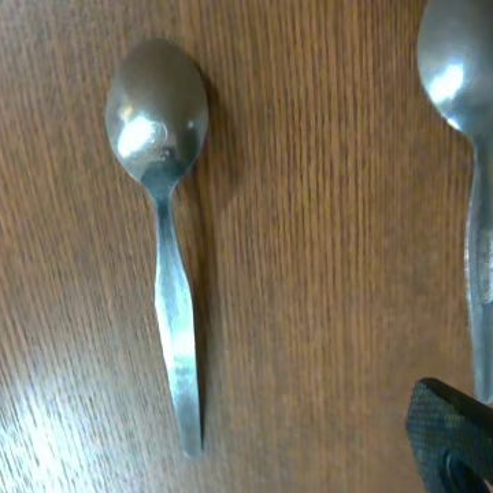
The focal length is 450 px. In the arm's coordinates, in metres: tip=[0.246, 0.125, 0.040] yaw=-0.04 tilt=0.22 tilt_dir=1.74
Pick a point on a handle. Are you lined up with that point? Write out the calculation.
Handle: pixel (488, 241)
Going straight down, the gripper lands at: (206, 313)
Error right in the picture ≈ 0.082 m
Error up in the picture ≈ 0.027 m
Picture right, in the arm's axes = (cos(yaw), sin(yaw)) = (cos(-0.04), sin(-0.04)) = (0.999, -0.040)
Picture up, in the arm's axes = (-sin(yaw), cos(yaw)) = (0.040, 0.999)
Move = error right × picture right + error up × picture up = 0.082 × (0.999, -0.040) + 0.027 × (0.040, 0.999) = (0.083, 0.024) m
Target = tip + move = (0.246, 0.125) + (0.083, 0.024) = (0.329, 0.149) m
Length of the move = √(0.083² + 0.024²) = 0.086 m
Lined up (within 0.02 m)? 0.086 ≥ 0.02, so no
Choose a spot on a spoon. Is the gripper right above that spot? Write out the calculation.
Spoon: pixel (481, 59)
Going straight down, the gripper lands at: (206, 313)
Error right in the picture ≈ 0.067 m
Error up in the picture ≈ 0.076 m
Picture right, in the arm's axes = (cos(yaw), sin(yaw)) = (cos(-0.04), sin(-0.04)) = (0.999, -0.040)
Picture up, in the arm's axes = (-sin(yaw), cos(yaw)) = (0.040, 0.999)
Move = error right × picture right + error up × picture up = 0.067 × (0.999, -0.040) + 0.076 × (0.040, 0.999) = (0.070, 0.073) m
Target = tip + move = (0.246, 0.125) + (0.070, 0.073) = (0.316, 0.198) m
Length of the move = √(0.070² + 0.073²) = 0.101 m
Lined up (within 0.02 m)? 0.101 ≥ 0.02, so no
